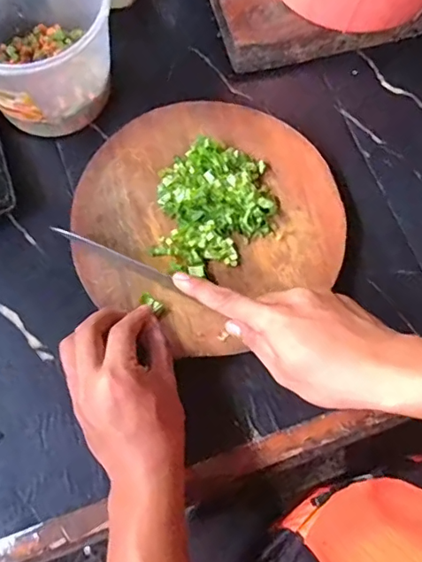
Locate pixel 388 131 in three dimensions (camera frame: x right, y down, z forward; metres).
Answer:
(0.188, -0.159, 0.561)

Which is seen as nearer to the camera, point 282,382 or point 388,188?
point 282,382

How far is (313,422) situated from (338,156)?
26.7cm

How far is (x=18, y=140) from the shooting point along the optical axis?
0.527 meters

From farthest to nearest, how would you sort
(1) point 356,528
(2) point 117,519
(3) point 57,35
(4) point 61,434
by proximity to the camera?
(3) point 57,35
(4) point 61,434
(2) point 117,519
(1) point 356,528

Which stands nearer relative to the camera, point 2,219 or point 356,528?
point 356,528

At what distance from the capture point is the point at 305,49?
559mm

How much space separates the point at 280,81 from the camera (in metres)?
0.571

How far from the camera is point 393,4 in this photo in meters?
0.503

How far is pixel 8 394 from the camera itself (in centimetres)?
46.9

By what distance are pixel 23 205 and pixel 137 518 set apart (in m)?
0.311

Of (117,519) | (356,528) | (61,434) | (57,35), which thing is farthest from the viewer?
(57,35)

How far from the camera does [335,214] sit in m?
0.514

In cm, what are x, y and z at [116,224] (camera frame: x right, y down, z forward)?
(-9.2, -5.5, 50.0)

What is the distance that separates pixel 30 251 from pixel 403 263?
0.366m

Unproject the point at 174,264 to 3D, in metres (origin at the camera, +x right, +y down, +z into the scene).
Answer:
(-0.034, -0.016, 0.489)

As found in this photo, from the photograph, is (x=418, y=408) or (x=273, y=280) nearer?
(x=418, y=408)

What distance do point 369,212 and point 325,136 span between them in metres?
0.094

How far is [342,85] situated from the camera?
572 millimetres

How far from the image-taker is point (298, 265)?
50.3 centimetres

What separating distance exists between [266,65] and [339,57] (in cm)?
8.2

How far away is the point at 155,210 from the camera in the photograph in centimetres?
51.0

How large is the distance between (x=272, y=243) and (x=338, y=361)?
15.7 centimetres
